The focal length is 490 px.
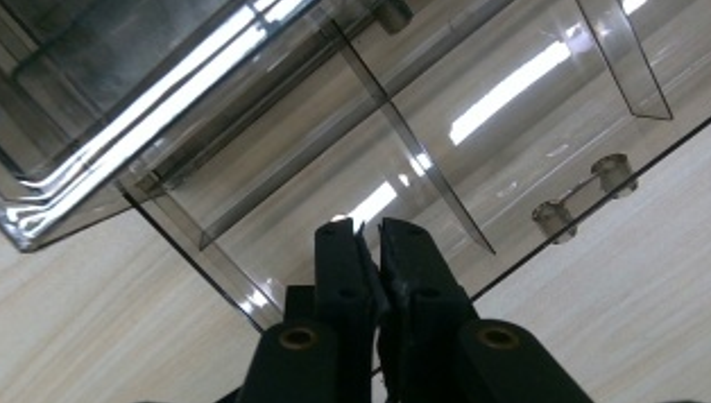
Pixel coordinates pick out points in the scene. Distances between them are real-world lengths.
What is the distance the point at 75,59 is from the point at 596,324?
0.222m

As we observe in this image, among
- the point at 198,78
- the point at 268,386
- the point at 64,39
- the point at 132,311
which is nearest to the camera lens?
the point at 268,386

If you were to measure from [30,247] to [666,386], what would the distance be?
25.9 centimetres

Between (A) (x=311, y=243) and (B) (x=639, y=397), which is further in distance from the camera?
(B) (x=639, y=397)

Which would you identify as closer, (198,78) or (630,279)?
(198,78)

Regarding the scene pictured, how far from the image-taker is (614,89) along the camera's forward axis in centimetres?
20.5

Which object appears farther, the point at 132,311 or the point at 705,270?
the point at 705,270

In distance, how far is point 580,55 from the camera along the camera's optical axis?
20.2 cm

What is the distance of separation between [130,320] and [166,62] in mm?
145

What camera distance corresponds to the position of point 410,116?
197 mm

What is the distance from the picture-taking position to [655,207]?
215 millimetres

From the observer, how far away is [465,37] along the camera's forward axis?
7.68 inches

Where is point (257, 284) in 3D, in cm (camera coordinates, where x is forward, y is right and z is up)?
(19.9, -4.1, -3.4)

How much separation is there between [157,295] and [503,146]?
15.3 cm

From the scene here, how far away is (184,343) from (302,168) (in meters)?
0.088

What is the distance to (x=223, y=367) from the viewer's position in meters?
0.202

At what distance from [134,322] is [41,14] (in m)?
0.120

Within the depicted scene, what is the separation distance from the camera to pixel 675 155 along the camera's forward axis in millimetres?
213

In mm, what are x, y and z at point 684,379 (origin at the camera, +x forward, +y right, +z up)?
(229, 151, -82)

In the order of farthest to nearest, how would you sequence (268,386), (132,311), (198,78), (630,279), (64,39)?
(630,279) → (132,311) → (64,39) → (198,78) → (268,386)

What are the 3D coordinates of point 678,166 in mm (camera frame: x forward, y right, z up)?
(213, 135, 14)

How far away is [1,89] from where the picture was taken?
106mm

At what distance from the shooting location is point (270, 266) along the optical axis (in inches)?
7.82
